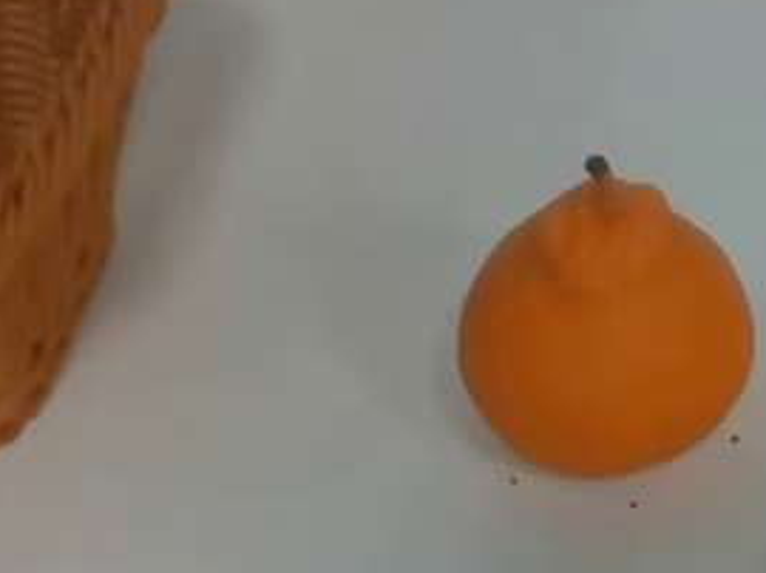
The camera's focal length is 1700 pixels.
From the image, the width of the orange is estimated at 3.2 inches.
